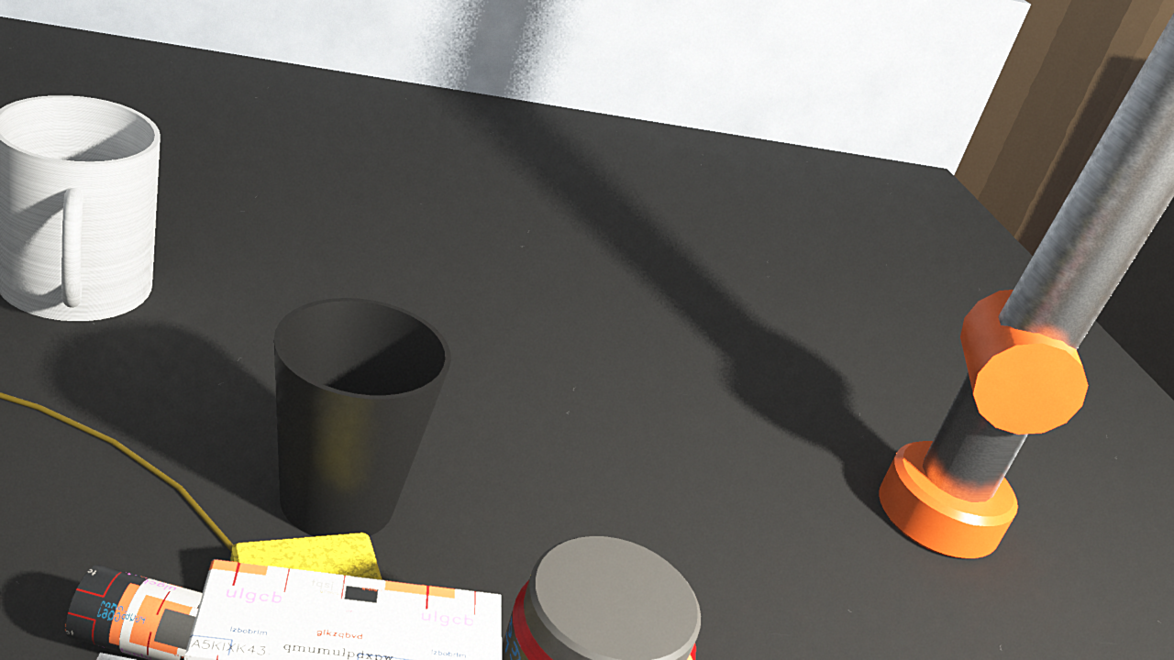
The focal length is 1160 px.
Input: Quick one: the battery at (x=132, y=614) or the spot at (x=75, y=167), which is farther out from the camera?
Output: the spot at (x=75, y=167)
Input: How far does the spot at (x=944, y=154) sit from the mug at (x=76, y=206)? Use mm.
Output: 978 mm
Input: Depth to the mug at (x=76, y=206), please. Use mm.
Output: 643 mm
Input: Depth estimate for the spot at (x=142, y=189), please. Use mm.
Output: 690 mm
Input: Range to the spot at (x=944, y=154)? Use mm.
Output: 1321 mm
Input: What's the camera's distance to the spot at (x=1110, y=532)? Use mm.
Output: 786 mm
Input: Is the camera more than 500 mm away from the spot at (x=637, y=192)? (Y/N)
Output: Y
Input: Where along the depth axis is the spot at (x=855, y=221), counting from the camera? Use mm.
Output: 1134 mm
